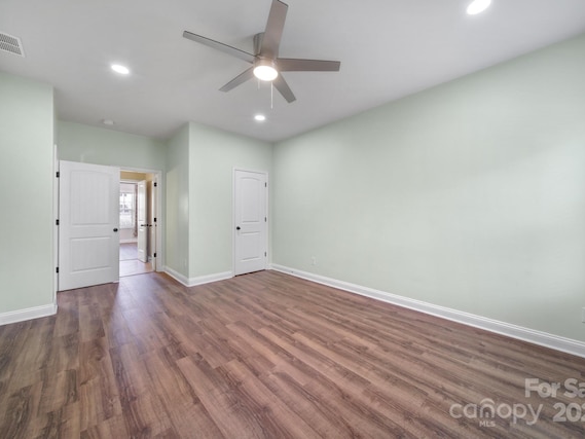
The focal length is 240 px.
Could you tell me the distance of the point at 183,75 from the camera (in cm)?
279

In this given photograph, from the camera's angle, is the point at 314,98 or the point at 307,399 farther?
the point at 314,98

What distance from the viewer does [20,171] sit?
288 cm

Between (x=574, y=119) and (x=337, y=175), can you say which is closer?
(x=574, y=119)

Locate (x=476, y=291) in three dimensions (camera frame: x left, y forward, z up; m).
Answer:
(-2.03, 2.58, -0.79)

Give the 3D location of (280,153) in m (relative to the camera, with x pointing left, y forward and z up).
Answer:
(0.25, 5.25, 1.42)

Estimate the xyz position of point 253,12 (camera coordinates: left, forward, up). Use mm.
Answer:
(296, 1900, 1607)

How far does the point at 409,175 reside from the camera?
10.2ft

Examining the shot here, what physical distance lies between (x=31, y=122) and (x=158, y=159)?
2209mm

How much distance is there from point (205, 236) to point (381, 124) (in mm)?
3415

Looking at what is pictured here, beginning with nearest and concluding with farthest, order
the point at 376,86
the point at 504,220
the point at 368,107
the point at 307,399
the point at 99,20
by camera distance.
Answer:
the point at 307,399 < the point at 99,20 < the point at 504,220 < the point at 376,86 < the point at 368,107

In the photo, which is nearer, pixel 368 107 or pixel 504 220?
pixel 504 220

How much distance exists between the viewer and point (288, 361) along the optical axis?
207 centimetres

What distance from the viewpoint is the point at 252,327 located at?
270 centimetres

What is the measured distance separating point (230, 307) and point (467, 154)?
11.2 ft

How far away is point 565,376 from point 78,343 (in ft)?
13.8

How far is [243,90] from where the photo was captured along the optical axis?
309 centimetres

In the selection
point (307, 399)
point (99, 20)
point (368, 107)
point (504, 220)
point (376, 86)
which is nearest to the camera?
point (307, 399)

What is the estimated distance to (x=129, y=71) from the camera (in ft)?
8.90

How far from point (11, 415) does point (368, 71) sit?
396cm

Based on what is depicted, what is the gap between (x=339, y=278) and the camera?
401 cm

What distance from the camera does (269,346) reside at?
2.30m

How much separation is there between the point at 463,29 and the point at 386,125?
1.41 m
